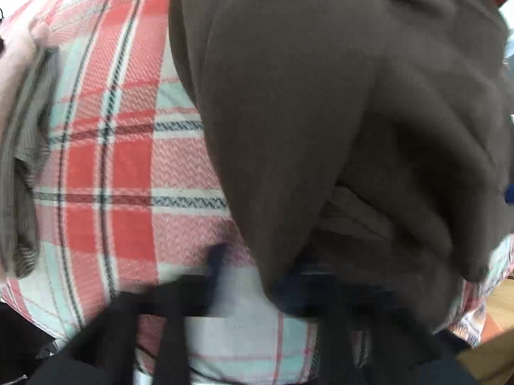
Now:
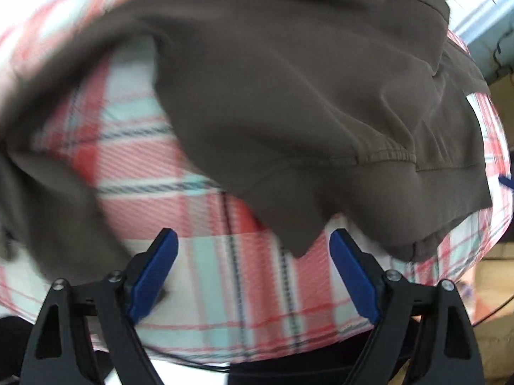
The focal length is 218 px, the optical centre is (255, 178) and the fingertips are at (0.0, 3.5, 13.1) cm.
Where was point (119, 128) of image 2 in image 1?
[185, 117]
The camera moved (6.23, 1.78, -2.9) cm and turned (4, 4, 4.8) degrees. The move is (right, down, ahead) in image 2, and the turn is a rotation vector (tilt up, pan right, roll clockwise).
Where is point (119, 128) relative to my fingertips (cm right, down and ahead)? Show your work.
Match in image 1: (185, 117)
Lens distortion: too large to triangulate
Depth by eye ~ 15.8 cm
Right of the camera ~ -11.7 cm
Down from the camera ~ -4.3 cm
Offset = (right, down, depth) - fingertips = (-11.7, -4.3, 15.8) - (0.0, 3.5, 13.1) = (-11.7, -7.8, 2.7) cm
Would closing now pinch that exact spot? no
